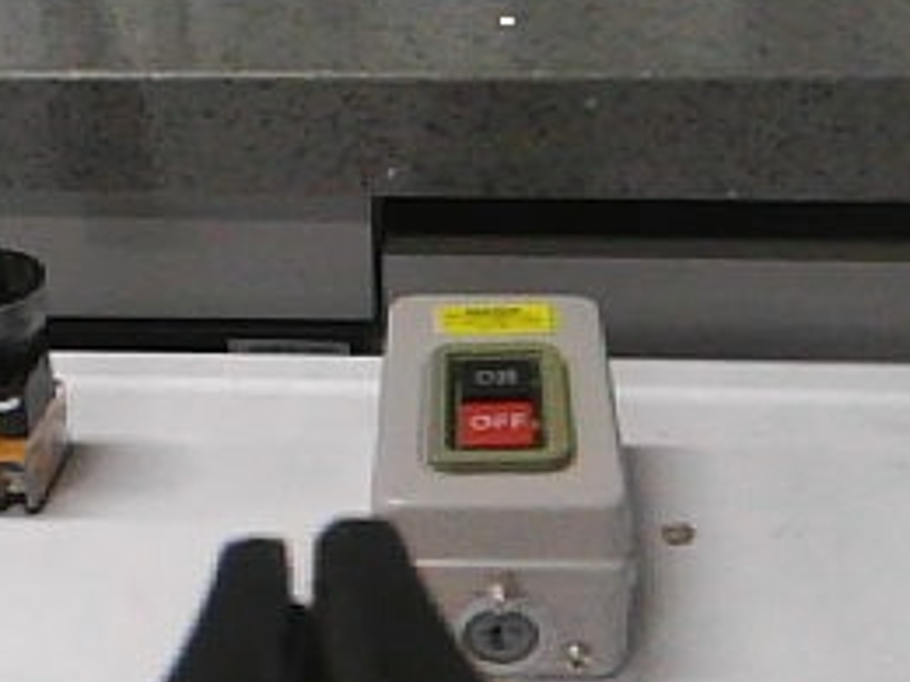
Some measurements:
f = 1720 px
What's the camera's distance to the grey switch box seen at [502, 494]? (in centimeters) About 38.0 centimeters from the camera.
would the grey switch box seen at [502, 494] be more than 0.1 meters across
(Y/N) N.
